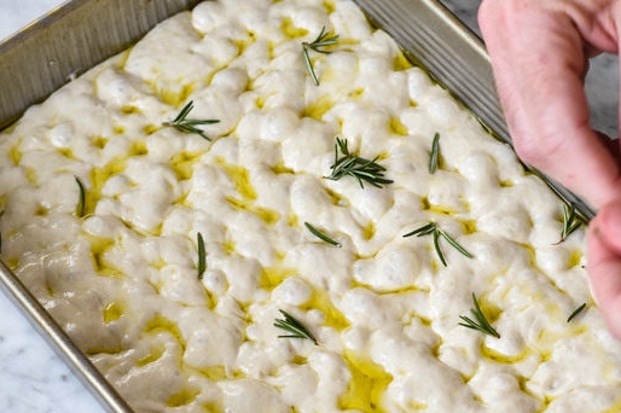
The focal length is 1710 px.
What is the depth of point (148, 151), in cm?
78.4
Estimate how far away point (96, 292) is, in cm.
73.1
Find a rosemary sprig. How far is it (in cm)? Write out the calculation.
Location: (435, 240)
Endpoints: (417, 228), (474, 257)
Span in pixels = sqrt((474 - 417)**2 + (257 - 228)**2) = 64 px
Actual span ~ 2.8 cm
Depth = focal length * actual span / span in pixels = 1710 * 2.8 / 64 = 74.8 cm
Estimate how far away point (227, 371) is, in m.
0.718
